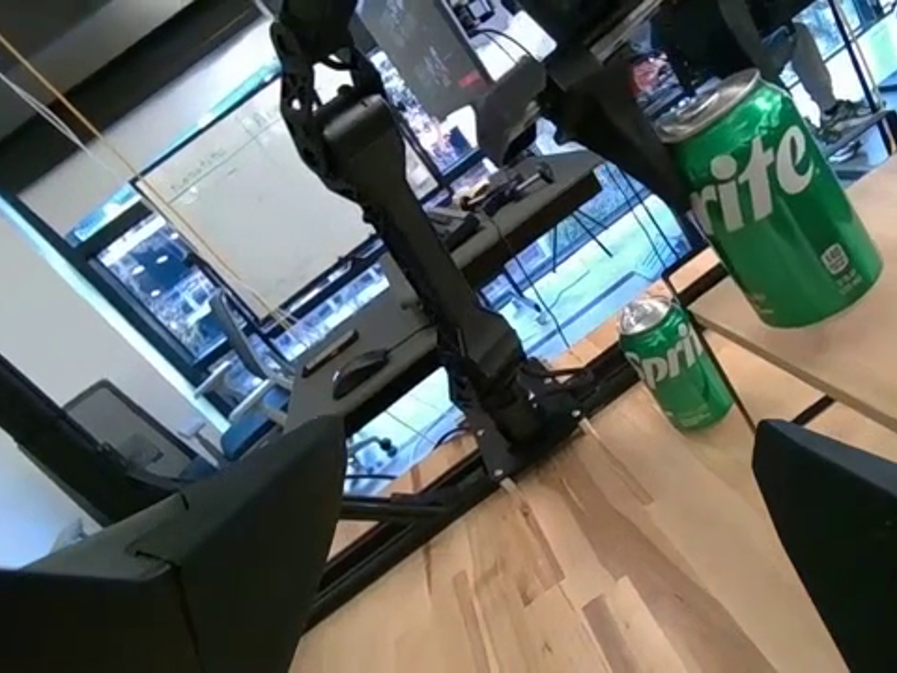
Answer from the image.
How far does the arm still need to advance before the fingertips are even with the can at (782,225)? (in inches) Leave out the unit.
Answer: 7.5
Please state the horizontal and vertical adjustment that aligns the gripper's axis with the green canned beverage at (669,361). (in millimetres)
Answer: 126 to the right, 146 down
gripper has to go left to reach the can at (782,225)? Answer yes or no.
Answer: no
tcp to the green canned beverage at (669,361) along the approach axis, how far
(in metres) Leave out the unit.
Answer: 0.381
